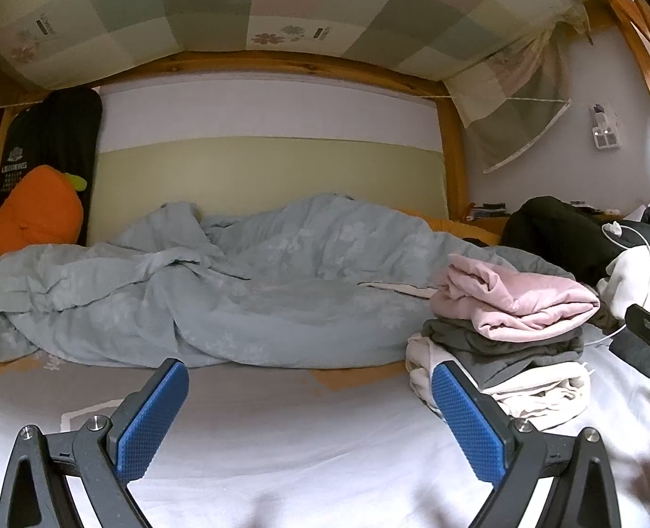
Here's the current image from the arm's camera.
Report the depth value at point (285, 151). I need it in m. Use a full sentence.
Looking through the camera, point (285, 151) is about 0.975 m away.
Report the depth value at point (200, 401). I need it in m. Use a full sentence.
Looking through the camera, point (200, 401) is about 0.287 m away.
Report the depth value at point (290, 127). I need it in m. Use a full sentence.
Looking through the camera, point (290, 127) is about 0.975 m away.
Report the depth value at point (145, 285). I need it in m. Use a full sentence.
Looking through the camera, point (145, 285) is about 0.455 m away.
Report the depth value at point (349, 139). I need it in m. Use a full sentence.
Looking through the camera, point (349, 139) is about 1.049 m away.
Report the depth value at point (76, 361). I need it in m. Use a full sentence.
Looking through the camera, point (76, 361) is about 0.329 m away.
